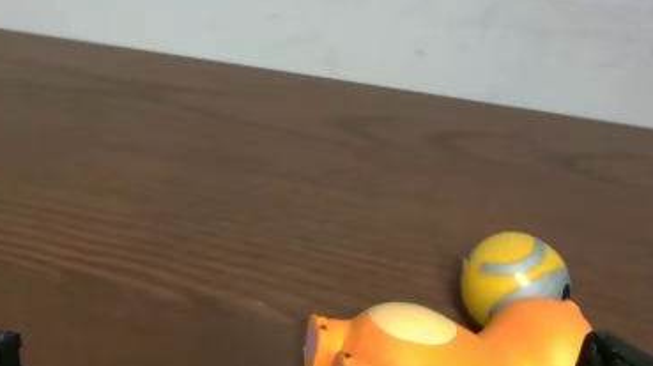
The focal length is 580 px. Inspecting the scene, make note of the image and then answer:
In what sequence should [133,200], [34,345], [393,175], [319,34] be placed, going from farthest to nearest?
[319,34] → [393,175] → [133,200] → [34,345]

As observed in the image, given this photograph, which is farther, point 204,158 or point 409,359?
point 204,158

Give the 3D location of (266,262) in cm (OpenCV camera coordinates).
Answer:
(-3.9, 5.0, 36.6)

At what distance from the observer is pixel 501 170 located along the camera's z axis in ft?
1.643

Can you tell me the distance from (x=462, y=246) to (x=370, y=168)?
4.15 inches

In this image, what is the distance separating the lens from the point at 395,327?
24.0 centimetres

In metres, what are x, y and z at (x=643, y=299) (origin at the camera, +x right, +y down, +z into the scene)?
(0.204, 0.075, 0.385)

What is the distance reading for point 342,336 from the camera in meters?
0.252

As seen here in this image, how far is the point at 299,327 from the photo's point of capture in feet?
1.069

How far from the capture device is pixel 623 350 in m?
0.086

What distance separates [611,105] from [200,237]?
1.459 ft

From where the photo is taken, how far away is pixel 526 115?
1.958 feet

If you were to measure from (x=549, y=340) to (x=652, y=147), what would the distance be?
401mm

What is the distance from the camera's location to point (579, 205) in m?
0.469

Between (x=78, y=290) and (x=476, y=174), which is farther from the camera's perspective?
(x=476, y=174)

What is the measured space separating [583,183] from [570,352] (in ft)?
0.921

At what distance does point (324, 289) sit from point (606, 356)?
27.3 centimetres

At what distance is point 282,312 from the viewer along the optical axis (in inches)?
13.15

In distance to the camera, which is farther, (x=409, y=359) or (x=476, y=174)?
(x=476, y=174)

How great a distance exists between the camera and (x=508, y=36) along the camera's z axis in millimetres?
566

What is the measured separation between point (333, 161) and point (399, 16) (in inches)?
7.18

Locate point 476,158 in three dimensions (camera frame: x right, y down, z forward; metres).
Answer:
(0.131, -0.022, 0.513)

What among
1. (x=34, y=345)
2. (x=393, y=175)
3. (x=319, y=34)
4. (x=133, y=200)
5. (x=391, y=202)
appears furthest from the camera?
(x=319, y=34)
